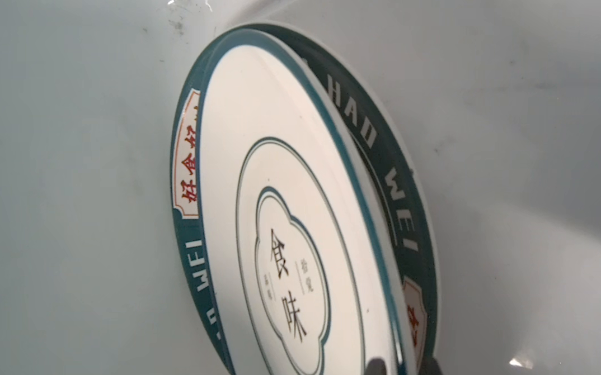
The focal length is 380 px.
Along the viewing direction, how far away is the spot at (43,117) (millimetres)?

Roughly 212 millimetres from the viewpoint.

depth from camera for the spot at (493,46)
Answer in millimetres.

Estimated at 99 millimetres.

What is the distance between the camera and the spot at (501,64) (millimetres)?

Looks like 99 millimetres.

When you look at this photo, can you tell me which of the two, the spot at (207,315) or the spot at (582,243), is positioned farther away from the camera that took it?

The spot at (207,315).

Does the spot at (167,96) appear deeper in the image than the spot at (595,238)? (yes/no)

Yes.

